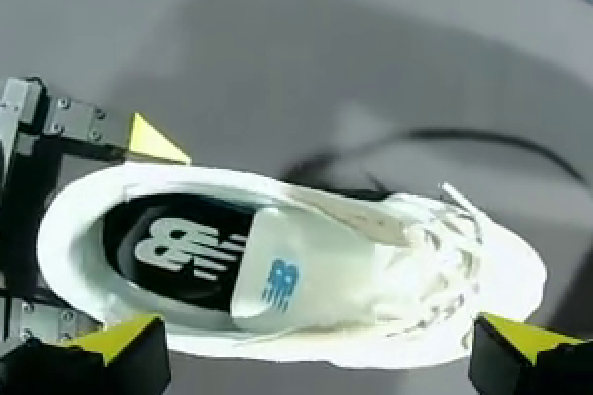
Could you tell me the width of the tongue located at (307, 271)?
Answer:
6.1 cm
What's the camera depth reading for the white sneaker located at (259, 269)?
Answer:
17.8 cm
